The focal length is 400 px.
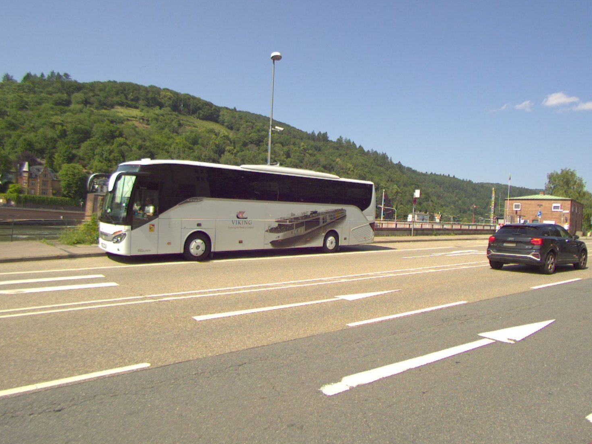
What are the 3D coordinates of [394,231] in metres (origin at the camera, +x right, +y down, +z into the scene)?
(7.94, 0.71, 31.95)

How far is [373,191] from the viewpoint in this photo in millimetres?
20849

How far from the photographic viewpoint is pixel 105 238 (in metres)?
13.1

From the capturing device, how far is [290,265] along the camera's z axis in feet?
41.0

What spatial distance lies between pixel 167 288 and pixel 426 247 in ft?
55.3

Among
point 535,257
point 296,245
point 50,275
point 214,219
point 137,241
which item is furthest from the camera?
point 296,245

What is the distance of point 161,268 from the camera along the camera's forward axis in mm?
11062

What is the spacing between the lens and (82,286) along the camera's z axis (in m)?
8.21

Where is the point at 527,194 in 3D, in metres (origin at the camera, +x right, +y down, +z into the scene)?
(45.70, -5.32, 78.30)

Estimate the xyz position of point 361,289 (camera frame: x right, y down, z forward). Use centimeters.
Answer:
(136, 135, 824)

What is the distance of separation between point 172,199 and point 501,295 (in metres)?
10.4

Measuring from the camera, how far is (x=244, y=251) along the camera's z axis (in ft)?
53.7

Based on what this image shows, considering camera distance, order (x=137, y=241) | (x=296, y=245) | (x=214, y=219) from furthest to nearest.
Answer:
(x=296, y=245) > (x=214, y=219) > (x=137, y=241)

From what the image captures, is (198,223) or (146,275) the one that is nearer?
(146,275)

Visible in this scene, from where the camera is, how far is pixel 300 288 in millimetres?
8433

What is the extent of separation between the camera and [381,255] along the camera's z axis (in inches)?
653

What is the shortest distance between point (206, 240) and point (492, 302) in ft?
33.2

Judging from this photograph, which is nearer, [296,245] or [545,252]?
[545,252]

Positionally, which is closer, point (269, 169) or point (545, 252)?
point (545, 252)

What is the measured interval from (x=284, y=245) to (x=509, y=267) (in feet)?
33.4

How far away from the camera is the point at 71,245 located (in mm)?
14727

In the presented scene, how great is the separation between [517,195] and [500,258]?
75.4 m

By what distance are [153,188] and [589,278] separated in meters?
13.0
